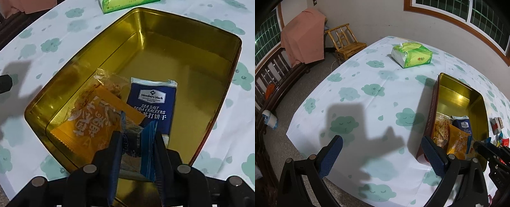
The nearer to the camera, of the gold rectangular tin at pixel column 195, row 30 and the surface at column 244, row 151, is the surface at column 244, row 151.
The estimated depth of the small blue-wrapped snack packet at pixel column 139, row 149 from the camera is 12 cm.
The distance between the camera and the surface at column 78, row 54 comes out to 21 cm.
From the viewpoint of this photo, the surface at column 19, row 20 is 154 cm away.
